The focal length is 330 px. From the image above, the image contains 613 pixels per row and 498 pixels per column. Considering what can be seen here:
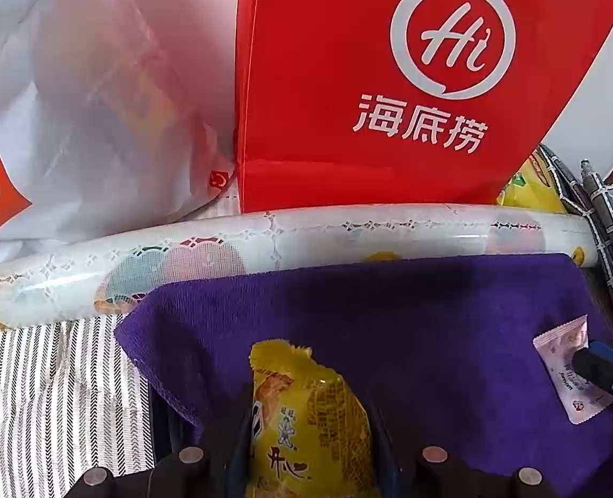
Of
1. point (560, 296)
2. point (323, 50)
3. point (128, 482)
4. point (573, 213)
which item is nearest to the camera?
point (128, 482)

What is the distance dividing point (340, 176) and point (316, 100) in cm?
5.8

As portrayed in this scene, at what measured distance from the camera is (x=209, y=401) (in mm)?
133

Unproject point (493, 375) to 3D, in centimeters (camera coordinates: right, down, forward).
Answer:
(12.2, 7.7, 17.5)

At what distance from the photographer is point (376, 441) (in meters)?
0.079

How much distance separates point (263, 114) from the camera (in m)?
0.174

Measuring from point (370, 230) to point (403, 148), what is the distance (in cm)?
6.9

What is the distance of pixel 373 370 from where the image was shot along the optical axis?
167 mm

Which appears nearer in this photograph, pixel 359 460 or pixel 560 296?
pixel 359 460

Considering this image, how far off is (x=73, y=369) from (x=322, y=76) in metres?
0.213

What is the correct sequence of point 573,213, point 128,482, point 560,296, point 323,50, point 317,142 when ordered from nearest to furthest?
point 128,482 < point 323,50 < point 317,142 < point 560,296 < point 573,213

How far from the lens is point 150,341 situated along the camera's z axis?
126mm

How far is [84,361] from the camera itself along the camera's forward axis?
148 mm

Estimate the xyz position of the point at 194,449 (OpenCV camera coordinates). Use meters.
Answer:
(-0.029, 0.050, 0.069)

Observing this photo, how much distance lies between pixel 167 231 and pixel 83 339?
0.085 metres

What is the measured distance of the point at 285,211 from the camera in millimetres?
180

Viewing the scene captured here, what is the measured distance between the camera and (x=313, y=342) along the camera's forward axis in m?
0.170

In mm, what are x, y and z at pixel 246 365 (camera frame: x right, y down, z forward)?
(-31, 58, 155)

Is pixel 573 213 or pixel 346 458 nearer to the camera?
pixel 346 458

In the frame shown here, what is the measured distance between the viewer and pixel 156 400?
4.53 inches

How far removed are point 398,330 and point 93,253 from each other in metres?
0.176

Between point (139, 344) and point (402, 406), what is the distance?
13.6 centimetres

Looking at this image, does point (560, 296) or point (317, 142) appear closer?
point (317, 142)
